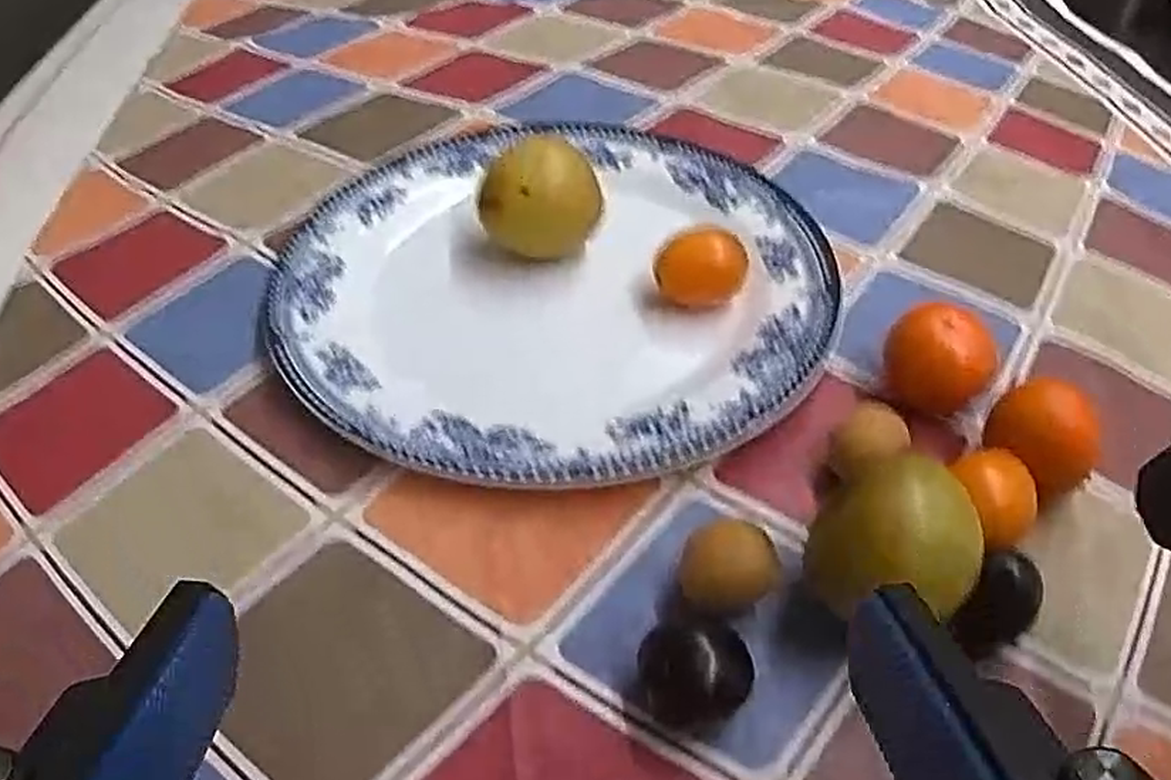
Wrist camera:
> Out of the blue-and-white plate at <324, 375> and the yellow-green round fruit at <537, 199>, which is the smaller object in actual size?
the yellow-green round fruit
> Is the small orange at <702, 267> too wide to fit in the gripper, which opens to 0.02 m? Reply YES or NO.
YES
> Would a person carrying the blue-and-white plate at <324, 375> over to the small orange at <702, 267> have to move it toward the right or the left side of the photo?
right
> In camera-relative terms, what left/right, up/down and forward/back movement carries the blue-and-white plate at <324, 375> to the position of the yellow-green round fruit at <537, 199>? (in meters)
0.073 m right, 0.065 m up, 0.028 m forward
